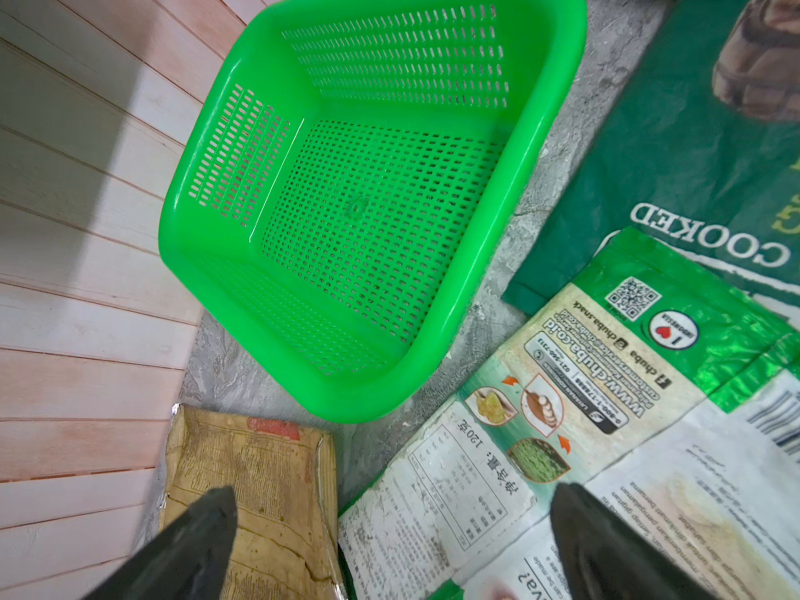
lateral and vertical fingertip move to the dark green bag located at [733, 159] ... 18.0 centimeters to the right, 7.3 centimeters up.
fingertips to the green basket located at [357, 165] ... 31.5 centimeters.
the dark green bag forward offset from the jaw tips along the approach axis ... 12.9 centimeters.
